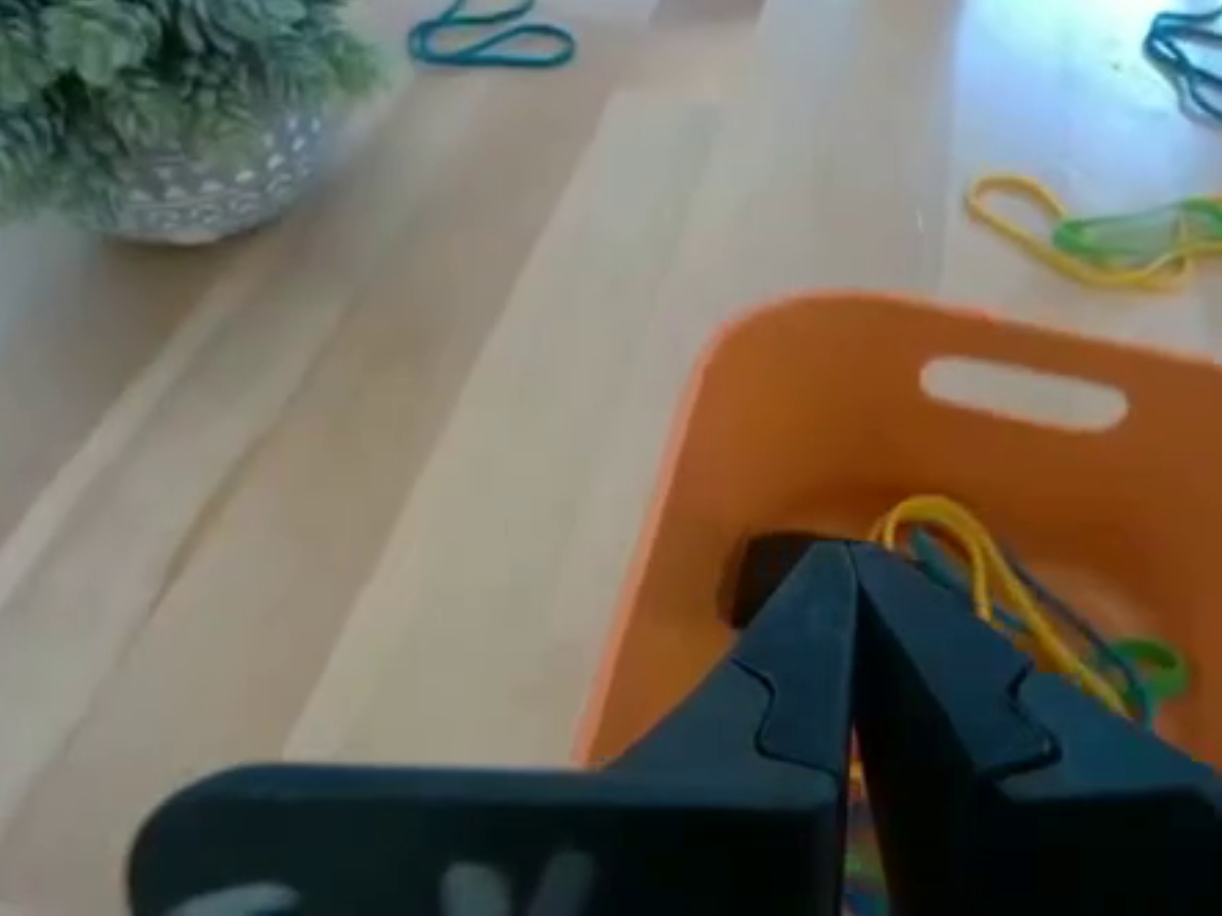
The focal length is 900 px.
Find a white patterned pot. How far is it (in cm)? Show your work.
Position in the image: (205, 200)
Endpoints: (87, 225), (317, 158)
Apparent size = sqrt((317 - 87)^2 + (225 - 158)^2) = 240 px
True size ≈ 7.2 cm
Distance from the camera = focal length * true size / apparent size = 900 * 7.2 / 240 = 27.0 cm
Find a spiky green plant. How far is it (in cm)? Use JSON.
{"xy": [70, 48], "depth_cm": 20.0}
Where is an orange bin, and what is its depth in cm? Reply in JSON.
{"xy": [1198, 514], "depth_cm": 21.2}
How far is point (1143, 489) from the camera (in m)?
0.218
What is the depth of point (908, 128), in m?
0.366
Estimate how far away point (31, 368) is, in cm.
26.1
